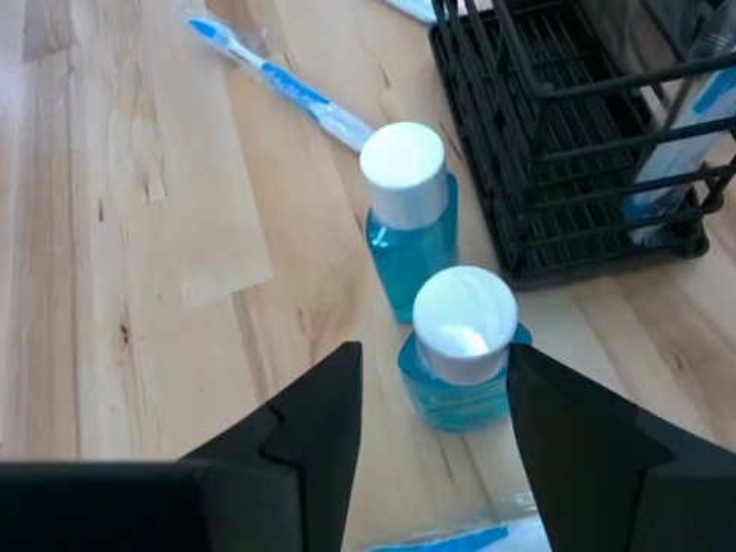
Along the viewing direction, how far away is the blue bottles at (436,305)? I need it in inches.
approximately 4.2 inches
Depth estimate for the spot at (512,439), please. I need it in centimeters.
approximately 17.7 centimeters
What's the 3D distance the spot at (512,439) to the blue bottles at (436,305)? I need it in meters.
approximately 0.095 meters
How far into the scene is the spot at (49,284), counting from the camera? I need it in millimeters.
approximately 251 millimeters
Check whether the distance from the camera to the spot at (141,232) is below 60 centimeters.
yes
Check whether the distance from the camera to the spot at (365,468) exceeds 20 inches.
no
